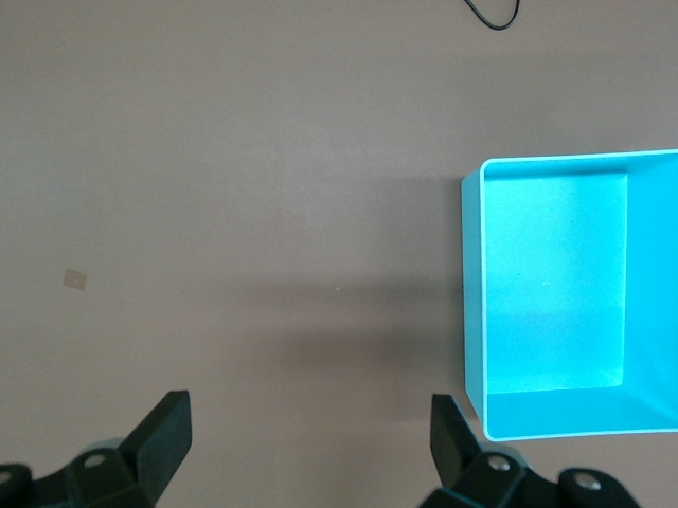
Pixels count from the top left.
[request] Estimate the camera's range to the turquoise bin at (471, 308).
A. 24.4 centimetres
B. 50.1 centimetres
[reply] B.
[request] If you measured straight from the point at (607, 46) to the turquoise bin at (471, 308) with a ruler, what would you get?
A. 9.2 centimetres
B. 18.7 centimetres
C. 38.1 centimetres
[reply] C.
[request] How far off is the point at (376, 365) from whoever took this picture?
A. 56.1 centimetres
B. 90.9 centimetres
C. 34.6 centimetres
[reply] A.
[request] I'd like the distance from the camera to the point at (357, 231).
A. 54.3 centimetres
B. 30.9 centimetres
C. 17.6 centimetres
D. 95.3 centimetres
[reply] A.
